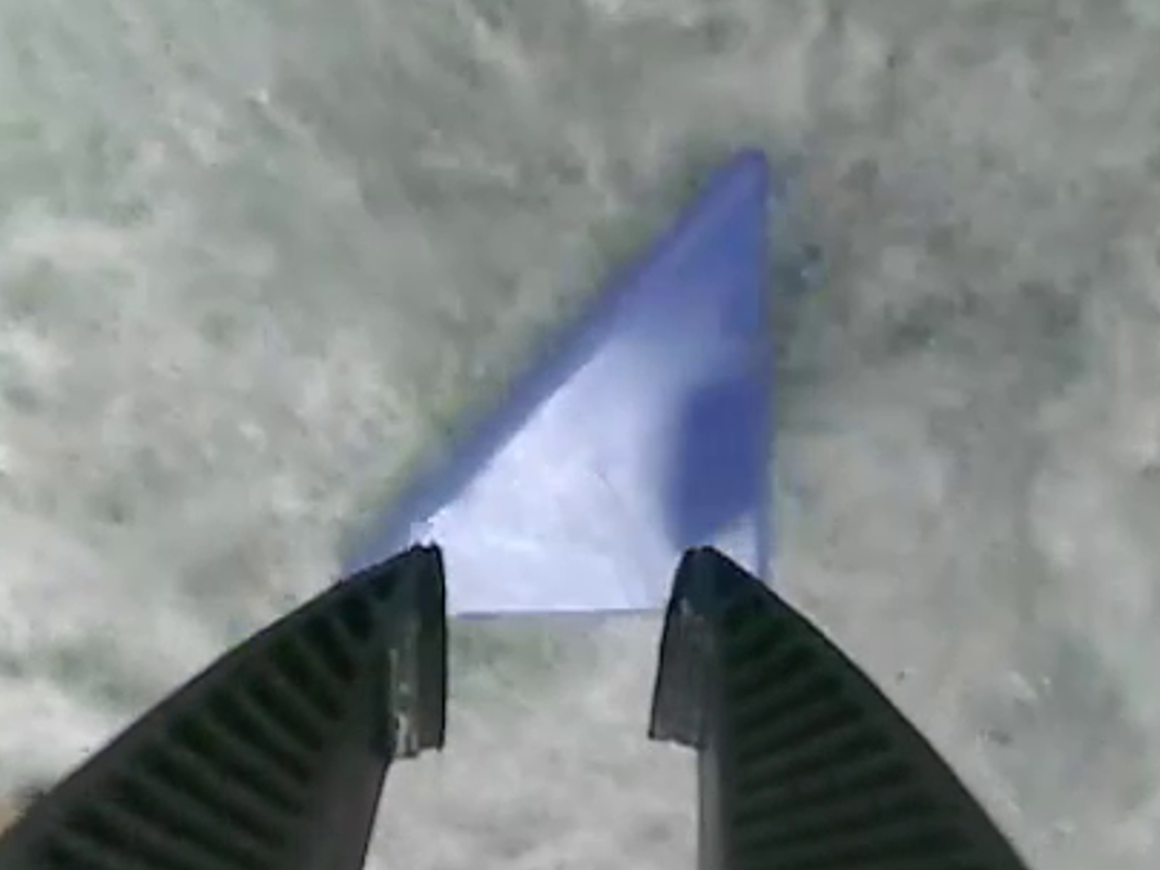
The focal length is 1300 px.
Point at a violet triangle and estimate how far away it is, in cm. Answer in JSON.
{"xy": [618, 429], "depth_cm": 13.4}
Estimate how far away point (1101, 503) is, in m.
0.133
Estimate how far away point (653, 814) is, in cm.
15.5
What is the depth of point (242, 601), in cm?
15.2
